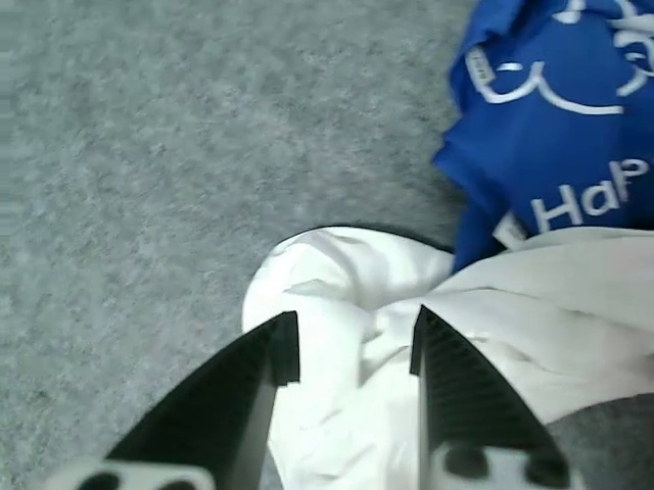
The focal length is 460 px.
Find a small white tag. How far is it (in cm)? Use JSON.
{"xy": [509, 234], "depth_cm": 20.4}
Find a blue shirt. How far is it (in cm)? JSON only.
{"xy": [550, 142], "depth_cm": 19.0}
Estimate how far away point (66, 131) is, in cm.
26.3
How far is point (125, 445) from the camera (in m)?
0.081
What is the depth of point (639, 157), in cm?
19.1
